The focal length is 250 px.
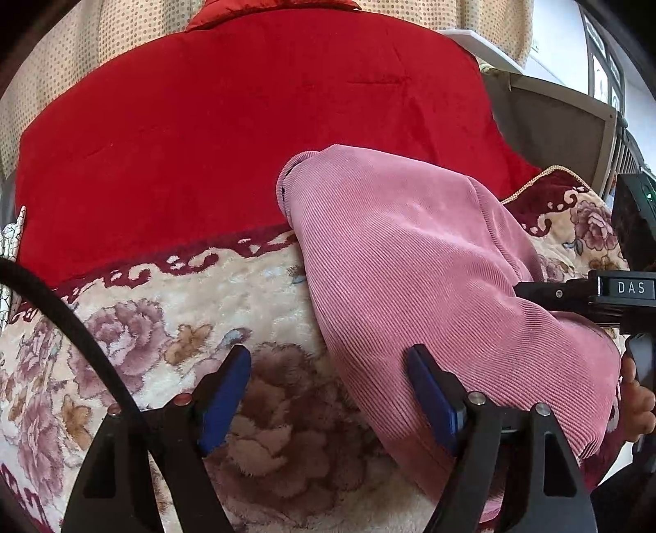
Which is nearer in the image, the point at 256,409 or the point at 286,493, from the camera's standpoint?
the point at 286,493

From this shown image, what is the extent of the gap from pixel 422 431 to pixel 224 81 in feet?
1.75

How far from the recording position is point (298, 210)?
18.8cm

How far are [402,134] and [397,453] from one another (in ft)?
1.50

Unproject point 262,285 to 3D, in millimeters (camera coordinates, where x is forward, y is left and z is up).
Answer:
(232, 61, -3)

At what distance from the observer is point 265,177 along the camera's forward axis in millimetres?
359

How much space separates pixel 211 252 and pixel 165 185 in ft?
0.58

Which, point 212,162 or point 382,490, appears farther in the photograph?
point 212,162

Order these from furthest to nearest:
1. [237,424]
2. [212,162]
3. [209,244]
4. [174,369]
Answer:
[212,162], [209,244], [174,369], [237,424]

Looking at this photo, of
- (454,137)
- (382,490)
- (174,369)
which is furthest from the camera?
(454,137)

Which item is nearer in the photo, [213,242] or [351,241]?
[351,241]

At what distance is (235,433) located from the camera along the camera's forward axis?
0.13 metres

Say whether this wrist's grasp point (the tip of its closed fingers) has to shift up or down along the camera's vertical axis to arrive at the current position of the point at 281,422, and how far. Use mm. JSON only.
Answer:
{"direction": "down", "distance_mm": 52}

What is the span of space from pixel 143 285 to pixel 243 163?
0.773 feet

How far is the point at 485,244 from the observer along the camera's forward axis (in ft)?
0.53

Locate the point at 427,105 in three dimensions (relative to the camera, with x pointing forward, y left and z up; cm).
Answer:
(38.3, -19.9, 35.4)

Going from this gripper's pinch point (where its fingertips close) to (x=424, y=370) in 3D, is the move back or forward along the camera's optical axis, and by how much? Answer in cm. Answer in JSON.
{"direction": "back", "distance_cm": 4.1}

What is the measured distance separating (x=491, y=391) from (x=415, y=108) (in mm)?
492

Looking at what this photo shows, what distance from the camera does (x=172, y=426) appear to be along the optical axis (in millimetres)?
58

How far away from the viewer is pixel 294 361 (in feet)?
0.56

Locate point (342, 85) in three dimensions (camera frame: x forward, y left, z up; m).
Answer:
(0.354, -0.028, 0.357)

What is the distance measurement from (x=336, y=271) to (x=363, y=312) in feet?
0.10

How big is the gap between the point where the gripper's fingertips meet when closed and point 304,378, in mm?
44

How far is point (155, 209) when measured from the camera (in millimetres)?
327

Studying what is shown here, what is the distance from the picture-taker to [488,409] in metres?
0.06

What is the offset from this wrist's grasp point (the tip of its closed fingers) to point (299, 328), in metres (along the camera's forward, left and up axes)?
(0.059, 0.021, 0.000)

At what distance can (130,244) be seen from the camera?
32.0 centimetres
